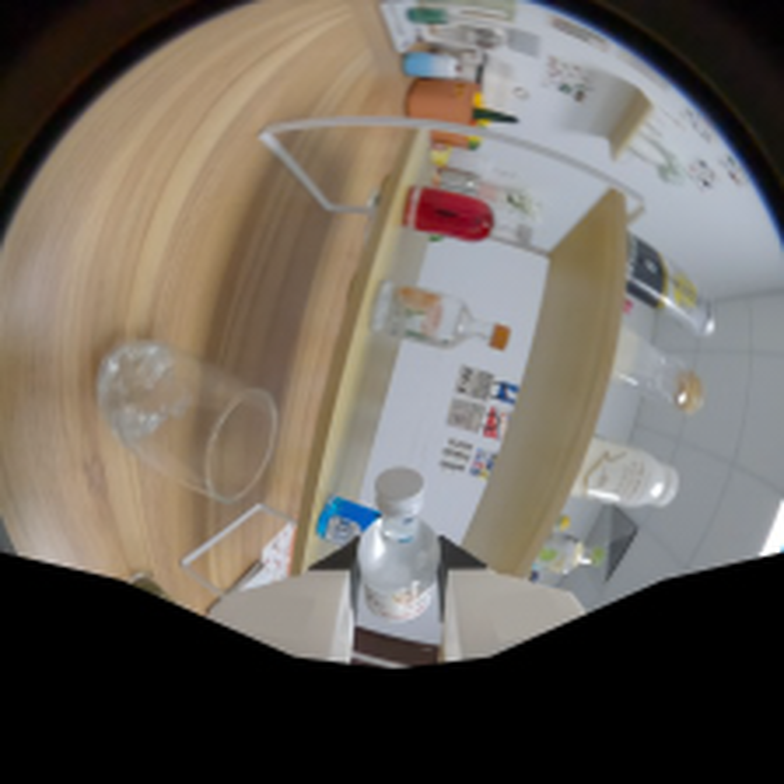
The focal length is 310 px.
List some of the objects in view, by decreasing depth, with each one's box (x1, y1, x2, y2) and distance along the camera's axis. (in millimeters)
- red bottle: [402, 186, 494, 242]; 194 mm
- white bottle: [570, 438, 679, 508]; 181 mm
- clear drinking glass: [98, 340, 276, 504]; 112 mm

